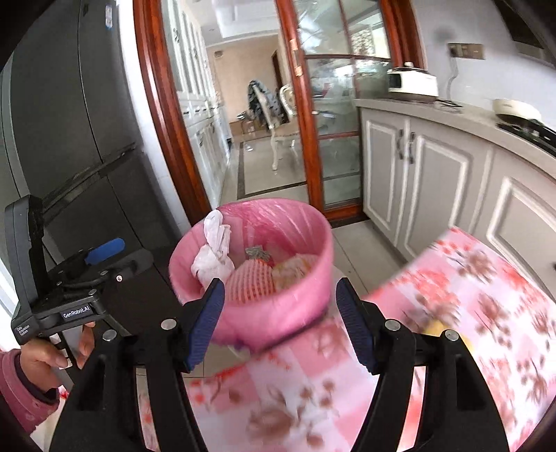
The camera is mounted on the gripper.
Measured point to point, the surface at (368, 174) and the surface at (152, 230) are 115.1 cm apart.
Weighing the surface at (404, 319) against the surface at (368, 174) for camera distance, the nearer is the surface at (404, 319).
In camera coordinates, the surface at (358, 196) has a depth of 143.4 cm.
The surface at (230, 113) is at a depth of 478.2 cm.
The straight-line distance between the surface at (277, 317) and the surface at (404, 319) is 16.1 cm.
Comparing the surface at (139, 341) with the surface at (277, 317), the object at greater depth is the surface at (277, 317).
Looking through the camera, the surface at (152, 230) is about 87.7 cm away.
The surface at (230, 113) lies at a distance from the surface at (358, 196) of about 468.6 cm.
